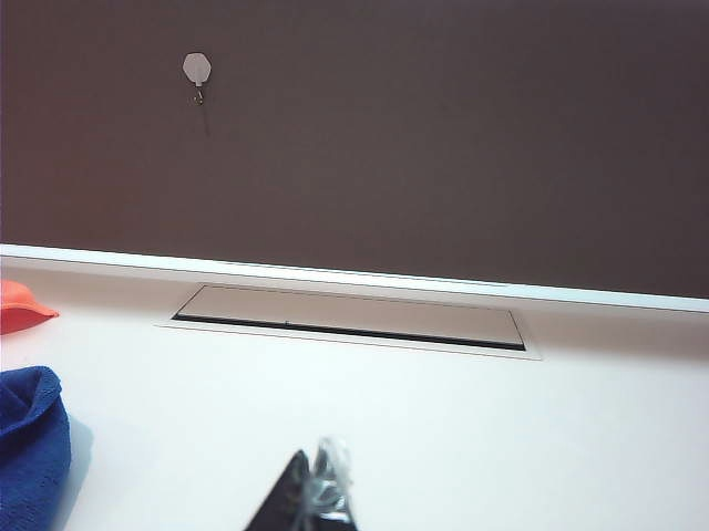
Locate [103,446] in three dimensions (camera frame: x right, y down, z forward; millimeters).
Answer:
(-182, 129, 357)

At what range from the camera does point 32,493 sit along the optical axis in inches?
11.10

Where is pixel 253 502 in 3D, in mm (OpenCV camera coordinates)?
(-68, 151, 319)

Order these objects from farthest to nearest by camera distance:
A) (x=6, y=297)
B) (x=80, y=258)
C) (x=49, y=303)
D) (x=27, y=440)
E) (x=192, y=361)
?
(x=80, y=258), (x=49, y=303), (x=6, y=297), (x=192, y=361), (x=27, y=440)

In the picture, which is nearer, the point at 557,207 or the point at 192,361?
the point at 192,361

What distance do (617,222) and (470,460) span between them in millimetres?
364

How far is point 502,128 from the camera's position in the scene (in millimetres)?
554

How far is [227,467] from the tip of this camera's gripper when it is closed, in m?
0.281

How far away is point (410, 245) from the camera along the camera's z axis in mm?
616

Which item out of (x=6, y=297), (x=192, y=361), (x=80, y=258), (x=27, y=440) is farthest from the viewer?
(x=80, y=258)

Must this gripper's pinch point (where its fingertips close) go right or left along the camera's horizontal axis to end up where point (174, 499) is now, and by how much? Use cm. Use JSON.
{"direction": "left", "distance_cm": 10.8}

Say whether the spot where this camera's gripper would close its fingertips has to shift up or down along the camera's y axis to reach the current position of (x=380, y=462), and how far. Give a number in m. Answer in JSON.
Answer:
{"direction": "down", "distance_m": 0.103}

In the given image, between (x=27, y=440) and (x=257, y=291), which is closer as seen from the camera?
(x=27, y=440)

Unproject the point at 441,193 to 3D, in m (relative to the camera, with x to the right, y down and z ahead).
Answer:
(0.094, -0.083, 0.587)

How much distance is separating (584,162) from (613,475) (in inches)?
13.35

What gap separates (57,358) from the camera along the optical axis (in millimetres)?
458

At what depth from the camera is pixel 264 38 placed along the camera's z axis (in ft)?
1.772

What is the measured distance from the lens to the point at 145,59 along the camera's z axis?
0.559m

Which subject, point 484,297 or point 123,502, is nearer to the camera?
point 123,502

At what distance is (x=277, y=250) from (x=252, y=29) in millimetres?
252

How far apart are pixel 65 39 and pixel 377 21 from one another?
34.3 cm

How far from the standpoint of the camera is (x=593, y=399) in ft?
1.444

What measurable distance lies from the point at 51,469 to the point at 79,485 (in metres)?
0.032

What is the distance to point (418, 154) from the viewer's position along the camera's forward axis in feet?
1.878

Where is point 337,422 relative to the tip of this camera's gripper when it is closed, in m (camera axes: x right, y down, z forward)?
(-0.010, 0.087, 0.298)

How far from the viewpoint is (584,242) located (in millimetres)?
597

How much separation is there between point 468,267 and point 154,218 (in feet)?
1.294
